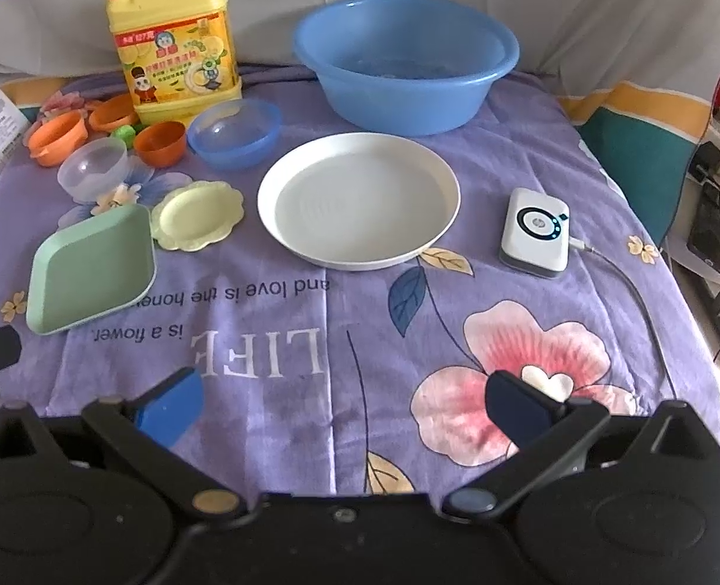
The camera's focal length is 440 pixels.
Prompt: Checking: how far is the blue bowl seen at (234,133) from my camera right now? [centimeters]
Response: It's roughly 46.8 cm from the lens.

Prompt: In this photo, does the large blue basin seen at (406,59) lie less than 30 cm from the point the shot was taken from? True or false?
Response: false

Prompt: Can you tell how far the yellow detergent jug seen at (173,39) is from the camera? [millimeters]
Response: Around 411 mm.

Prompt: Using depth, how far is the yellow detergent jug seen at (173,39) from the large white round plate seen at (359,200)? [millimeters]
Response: Approximately 296 mm.

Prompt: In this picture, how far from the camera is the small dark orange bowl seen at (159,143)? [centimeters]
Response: Maybe 45.9 cm.

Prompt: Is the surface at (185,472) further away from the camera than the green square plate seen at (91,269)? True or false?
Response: false

